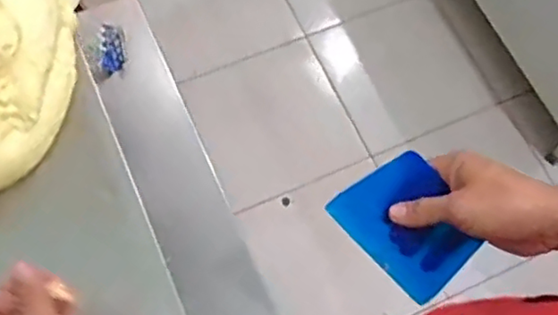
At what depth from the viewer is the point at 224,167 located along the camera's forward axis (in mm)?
1479

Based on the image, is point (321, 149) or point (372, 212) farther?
point (321, 149)

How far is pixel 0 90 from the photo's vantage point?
638 millimetres

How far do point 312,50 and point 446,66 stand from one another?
379 millimetres

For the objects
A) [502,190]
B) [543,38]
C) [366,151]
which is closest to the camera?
[502,190]

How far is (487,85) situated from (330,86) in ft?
1.451

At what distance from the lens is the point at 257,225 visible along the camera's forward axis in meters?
1.474

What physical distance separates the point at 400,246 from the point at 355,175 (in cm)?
101.5

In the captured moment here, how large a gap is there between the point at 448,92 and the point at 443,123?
0.086m

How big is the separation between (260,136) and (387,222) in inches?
38.74

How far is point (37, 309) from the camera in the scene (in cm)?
44.5

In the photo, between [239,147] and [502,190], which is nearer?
[502,190]

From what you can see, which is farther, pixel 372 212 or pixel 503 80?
pixel 503 80

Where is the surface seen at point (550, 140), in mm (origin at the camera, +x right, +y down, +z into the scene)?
(716, -44, 1612)

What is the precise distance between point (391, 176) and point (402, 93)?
1.200 m

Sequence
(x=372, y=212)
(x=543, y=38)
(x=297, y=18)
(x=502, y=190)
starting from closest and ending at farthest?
(x=502, y=190)
(x=372, y=212)
(x=543, y=38)
(x=297, y=18)

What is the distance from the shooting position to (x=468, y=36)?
67.30 inches

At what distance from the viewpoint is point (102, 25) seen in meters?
0.979

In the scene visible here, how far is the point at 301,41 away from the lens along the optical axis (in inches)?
69.30

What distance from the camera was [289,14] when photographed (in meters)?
1.791

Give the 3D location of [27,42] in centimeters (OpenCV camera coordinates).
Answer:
(-26.8, -12.2, 65.8)

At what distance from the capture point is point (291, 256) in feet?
4.836

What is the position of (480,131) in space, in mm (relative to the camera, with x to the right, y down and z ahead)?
(551, -72, 1674)
